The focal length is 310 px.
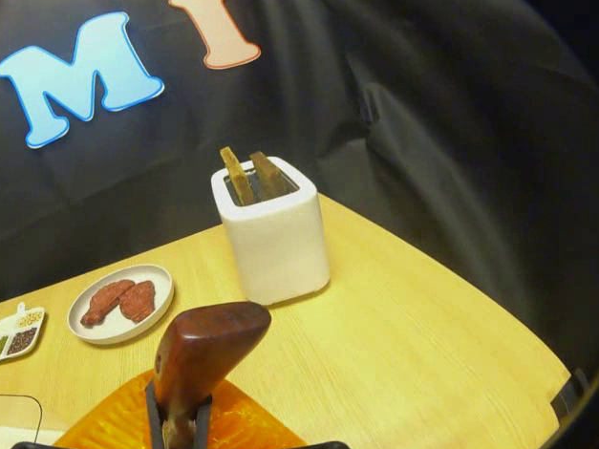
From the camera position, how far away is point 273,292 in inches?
15.69

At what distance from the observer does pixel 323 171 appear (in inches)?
37.64

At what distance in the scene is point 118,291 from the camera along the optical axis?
1.527ft

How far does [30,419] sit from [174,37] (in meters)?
0.950

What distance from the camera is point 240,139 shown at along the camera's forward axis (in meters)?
0.779

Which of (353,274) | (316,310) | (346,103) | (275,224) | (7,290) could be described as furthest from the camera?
(346,103)

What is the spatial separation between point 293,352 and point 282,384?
0.051m

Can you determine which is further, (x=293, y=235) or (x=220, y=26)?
(x=220, y=26)

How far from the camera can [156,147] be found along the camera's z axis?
664mm

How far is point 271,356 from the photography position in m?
0.328

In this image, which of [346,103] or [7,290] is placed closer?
[7,290]

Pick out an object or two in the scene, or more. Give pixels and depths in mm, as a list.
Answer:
- table (406, 370): 285 mm

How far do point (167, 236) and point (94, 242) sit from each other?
0.642 ft

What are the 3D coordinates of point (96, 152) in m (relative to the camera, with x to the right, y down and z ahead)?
(-0.459, -0.206, 0.587)

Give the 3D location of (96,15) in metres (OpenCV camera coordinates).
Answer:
(-0.421, -0.629, 0.480)

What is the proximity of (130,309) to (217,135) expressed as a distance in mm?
533

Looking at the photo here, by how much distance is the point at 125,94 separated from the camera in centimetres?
58.8

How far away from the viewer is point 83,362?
321 millimetres
